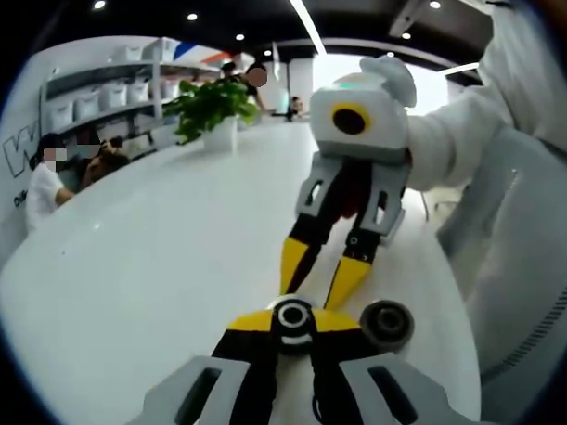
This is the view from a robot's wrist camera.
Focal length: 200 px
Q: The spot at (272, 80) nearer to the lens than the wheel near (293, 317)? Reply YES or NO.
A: NO
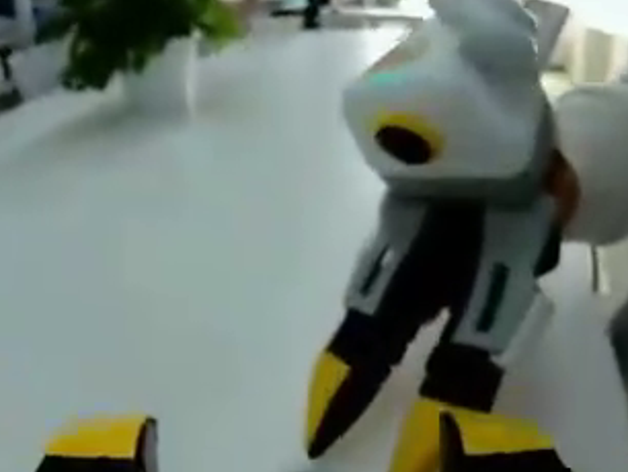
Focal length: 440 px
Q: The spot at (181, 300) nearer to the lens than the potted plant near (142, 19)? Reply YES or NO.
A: YES
